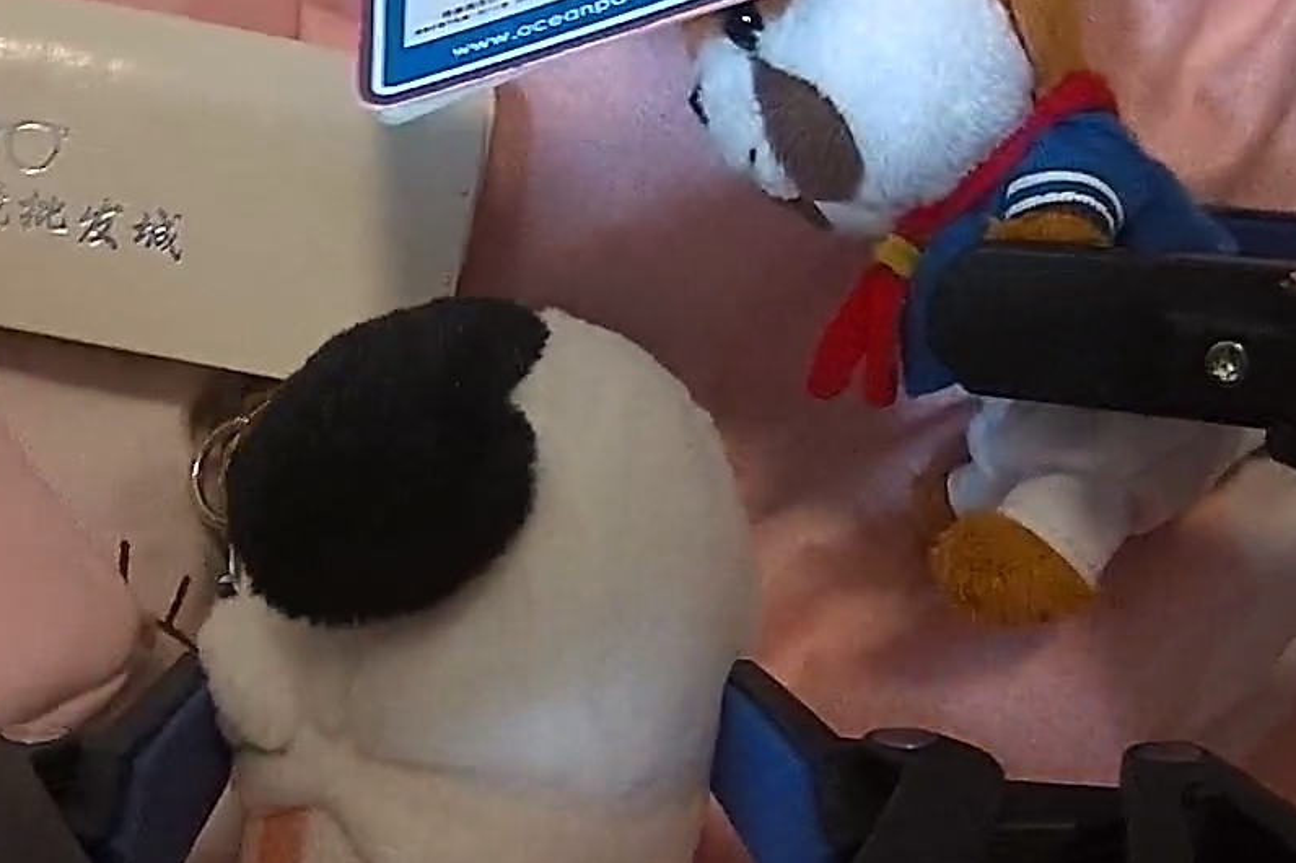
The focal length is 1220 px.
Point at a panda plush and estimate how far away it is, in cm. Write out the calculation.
Position in the image: (479, 632)
Edges: (202, 653), (731, 665)
Size in pixels = √((731 − 202)² + (665 − 653)²) = 529 px
Actual size ≈ 5.9 cm
Distance = focal length × actual size / size in pixels = 1220 × 5.9 / 529 = 13.6 cm
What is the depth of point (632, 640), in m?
0.13
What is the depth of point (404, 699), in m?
0.13
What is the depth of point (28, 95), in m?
0.19
